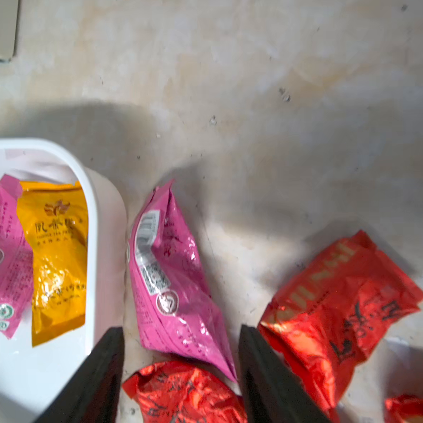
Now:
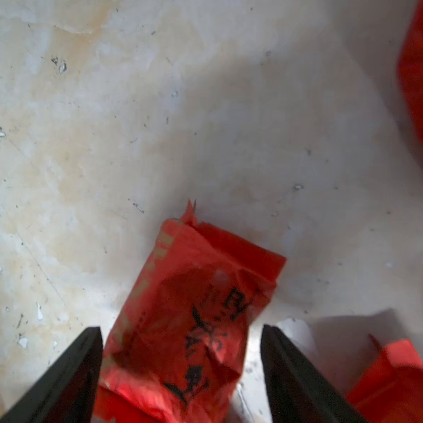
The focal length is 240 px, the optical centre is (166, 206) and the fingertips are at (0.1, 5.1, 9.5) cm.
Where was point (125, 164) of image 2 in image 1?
[310, 184]
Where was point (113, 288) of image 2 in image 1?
[262, 266]
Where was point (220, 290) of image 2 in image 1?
[384, 298]
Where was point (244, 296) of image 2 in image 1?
[398, 308]
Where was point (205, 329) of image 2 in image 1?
[359, 319]
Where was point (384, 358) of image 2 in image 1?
out of view
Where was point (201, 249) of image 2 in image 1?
[377, 267]
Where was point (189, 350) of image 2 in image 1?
[345, 328]
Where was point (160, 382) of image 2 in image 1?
[327, 339]
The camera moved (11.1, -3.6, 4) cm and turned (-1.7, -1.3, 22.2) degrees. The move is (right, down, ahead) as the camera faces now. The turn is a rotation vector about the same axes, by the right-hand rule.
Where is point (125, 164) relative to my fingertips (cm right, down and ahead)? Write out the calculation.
In image 1: (310, 184)
Lens distortion: small
Without the rotation = (310, 184) rotated by (1.7, 1.3, -22.2) degrees = (297, 122)
Parallax in x = 297 - 125 = 172 px
Pixels from centre = 297 - 166 = 131 px
Depth = (focal length * move right - pixels from centre * move ahead) / parallax = (240 * 11.1 - 131 * 4) / 172 = (2664 - 524) / 172 = 2140 / 172 = 12.4 cm
Right of the camera ~ -2.1 cm
Down from the camera ~ -2.0 cm
Offset = (right, down, depth) - fingertips = (-2.1, -2.0, 12.4) - (0.1, 5.1, 9.5) = (-2.2, -7.1, 2.9) cm
Would the fingertips close on that exact spot? no
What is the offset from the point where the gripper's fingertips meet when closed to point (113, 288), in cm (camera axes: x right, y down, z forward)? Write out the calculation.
In image 1: (262, 266)
Lens distortion: small
Without the rotation = (262, 266) rotated by (1.7, 1.3, -22.2) degrees = (282, 217)
Parallax in x = 282 - 113 = 169 px
Pixels from centre = 282 - 166 = 116 px
Depth = (focal length * move right - pixels from centre * move ahead) / parallax = (240 * 11.1 - 116 * 4) / 169 = (2664 - 464) / 169 = 2200 / 169 = 13.0 cm
Right of the camera ~ -2.9 cm
Down from the camera ~ 4.1 cm
Offset = (right, down, depth) - fingertips = (-2.9, 4.1, 13.0) - (0.1, 5.1, 9.5) = (-3.0, -1.0, 3.5) cm
Would the fingertips close on that exact spot? no
